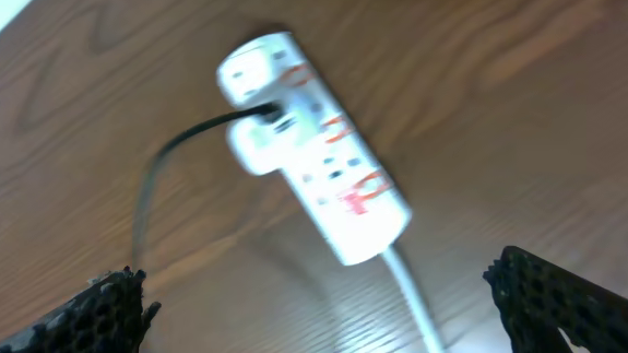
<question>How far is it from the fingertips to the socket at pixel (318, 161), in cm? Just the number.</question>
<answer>20.1</answer>
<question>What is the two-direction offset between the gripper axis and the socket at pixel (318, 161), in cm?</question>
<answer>1.1 to the right; 5.2 down</answer>
